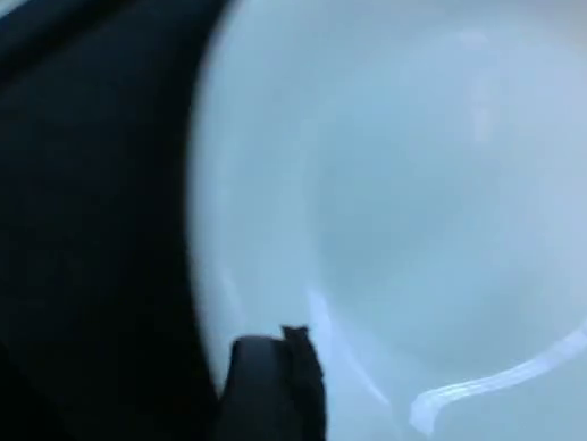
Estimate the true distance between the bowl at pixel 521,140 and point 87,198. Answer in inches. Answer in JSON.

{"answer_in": 3}

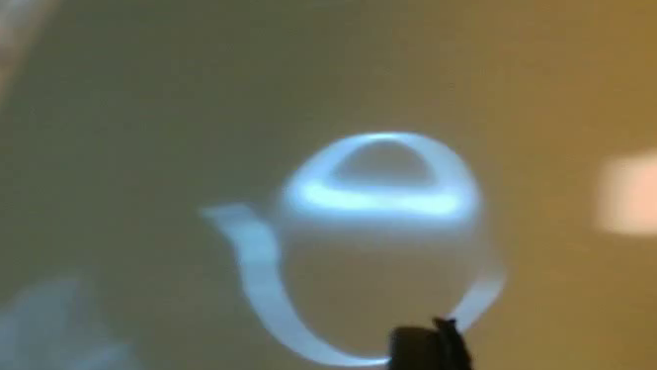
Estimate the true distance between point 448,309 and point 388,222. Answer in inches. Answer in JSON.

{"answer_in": 1}

